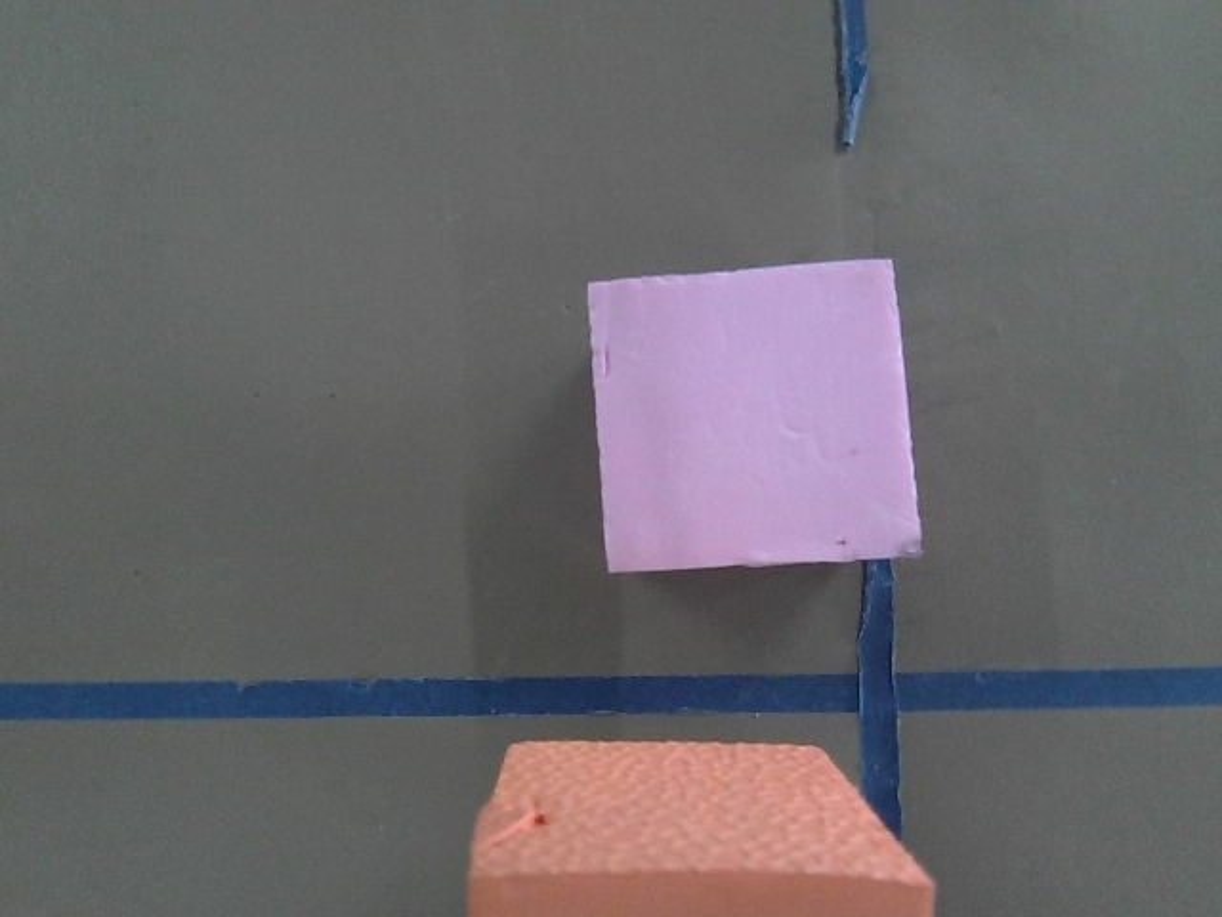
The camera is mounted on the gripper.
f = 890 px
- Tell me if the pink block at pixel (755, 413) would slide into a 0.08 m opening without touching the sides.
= Yes.
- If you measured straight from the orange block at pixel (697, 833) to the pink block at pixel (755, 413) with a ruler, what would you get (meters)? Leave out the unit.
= 0.093
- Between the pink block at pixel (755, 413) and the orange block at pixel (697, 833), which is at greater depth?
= pink block
